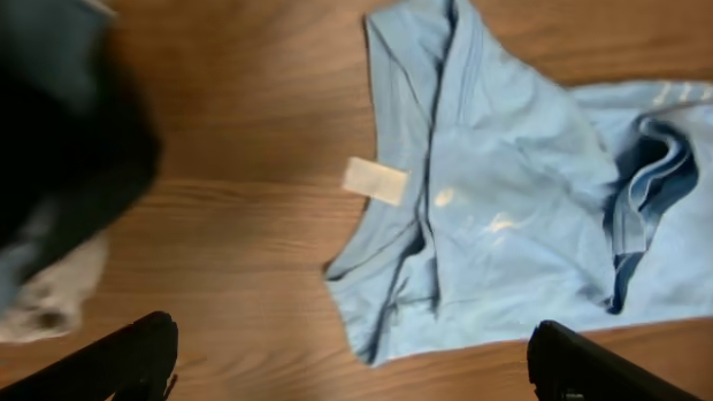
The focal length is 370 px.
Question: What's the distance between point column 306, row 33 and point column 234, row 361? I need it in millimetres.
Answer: 279

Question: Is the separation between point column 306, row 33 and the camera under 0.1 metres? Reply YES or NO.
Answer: NO

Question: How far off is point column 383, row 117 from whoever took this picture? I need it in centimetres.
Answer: 27.8

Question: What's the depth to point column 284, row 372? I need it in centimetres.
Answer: 34.4

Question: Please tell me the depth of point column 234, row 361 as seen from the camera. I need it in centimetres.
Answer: 33.1

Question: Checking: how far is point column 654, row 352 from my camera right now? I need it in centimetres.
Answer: 41.9

